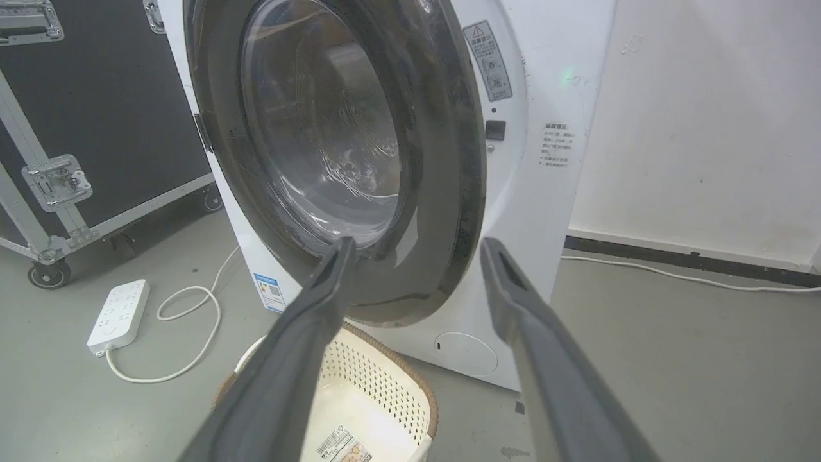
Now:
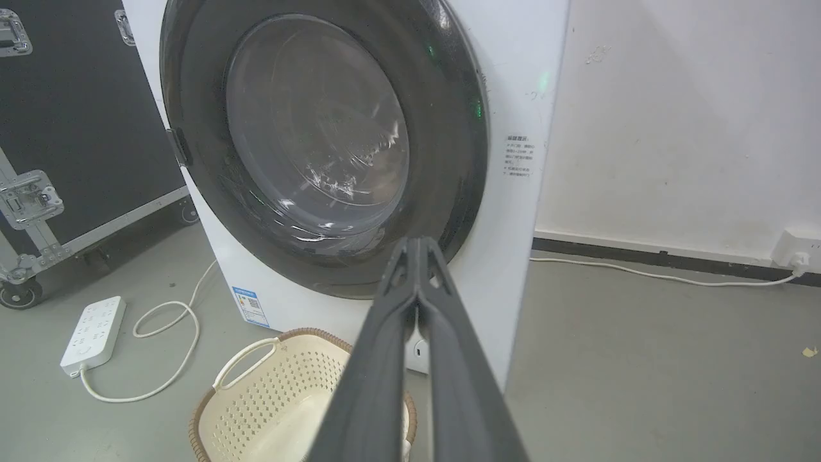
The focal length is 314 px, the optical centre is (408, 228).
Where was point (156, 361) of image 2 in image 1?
[178, 344]
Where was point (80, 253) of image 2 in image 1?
[107, 236]
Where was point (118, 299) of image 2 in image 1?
[142, 282]
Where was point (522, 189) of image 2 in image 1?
[558, 181]
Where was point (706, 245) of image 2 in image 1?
[741, 248]
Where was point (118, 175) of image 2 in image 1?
[145, 161]
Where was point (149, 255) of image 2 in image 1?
[173, 241]
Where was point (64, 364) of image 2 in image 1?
[90, 344]
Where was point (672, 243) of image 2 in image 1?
[704, 244]
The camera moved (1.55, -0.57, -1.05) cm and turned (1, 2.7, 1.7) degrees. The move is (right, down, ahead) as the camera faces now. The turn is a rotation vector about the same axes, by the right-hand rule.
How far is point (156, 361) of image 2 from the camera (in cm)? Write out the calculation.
Same point in image 1: (178, 344)
Lens distortion: too large to triangulate
Depth by eye ~ 69.9 cm
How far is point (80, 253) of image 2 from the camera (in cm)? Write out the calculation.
Same point in image 1: (107, 236)
Lens distortion: too large to triangulate
Depth by eye ~ 93.3 cm
